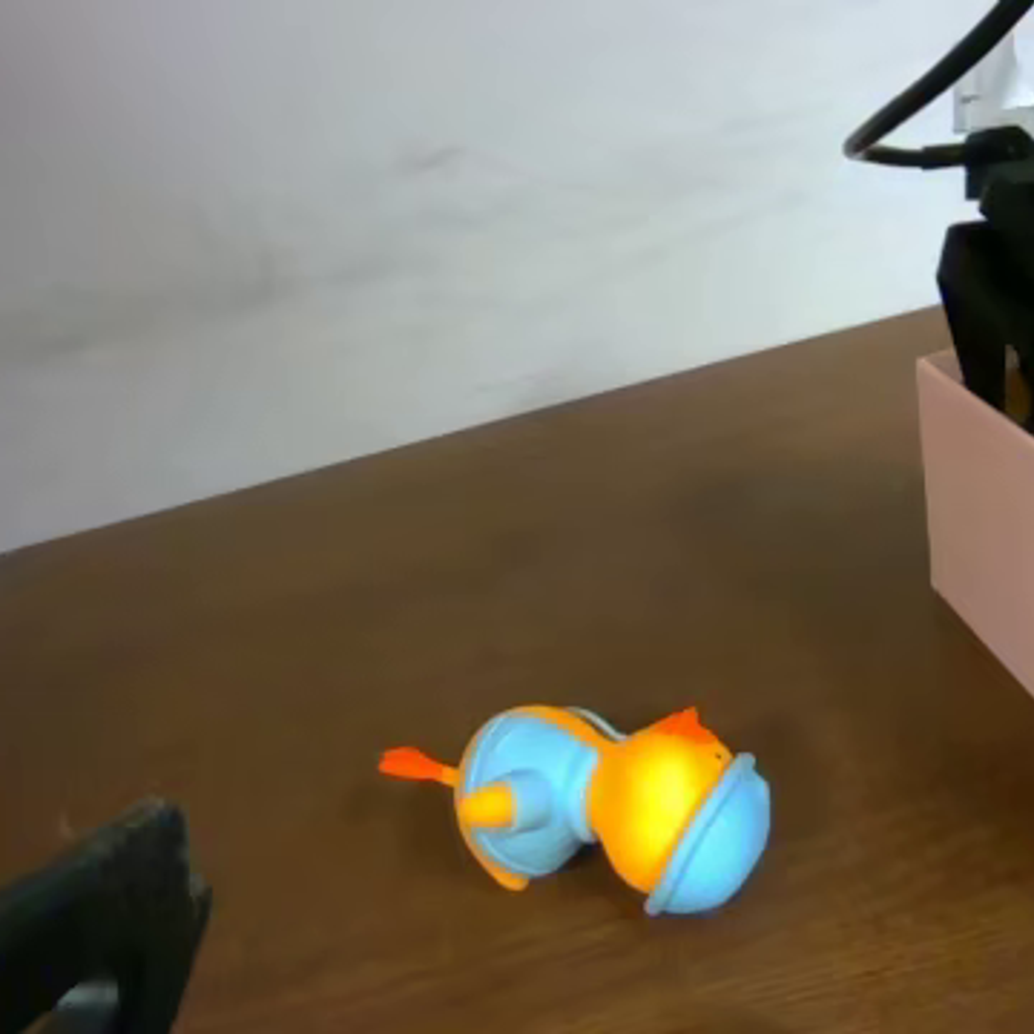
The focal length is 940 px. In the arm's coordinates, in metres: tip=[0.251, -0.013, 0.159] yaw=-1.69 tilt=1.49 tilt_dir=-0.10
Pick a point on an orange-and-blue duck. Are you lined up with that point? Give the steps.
Orange-and-blue duck: at (604, 805)
Spot straight below the gripper: below the image
Offset right in the image ≈ -0.041 m
Offset up in the image ≈ 0.124 m
Image right, in the arm's axes = (cos(yaw), sin(yaw)) = (cos(-1.69), sin(-1.69)) = (-0.119, -0.993)
Image up, in the arm's axes = (-sin(yaw), cos(yaw)) = (0.993, -0.119)
Move = offset right × image right + offset up × image up = -0.041 × (-0.119, -0.993) + 0.124 × (0.993, -0.119) = (0.128, 0.026) m
Target = tip + move = (0.251, -0.013) + (0.128, 0.026) = (0.379, 0.013) m
Length of the move = √(0.128² + 0.026²) = 0.131 m
Lined up (within 0.02 m)? 0.131 ≥ 0.02, so no
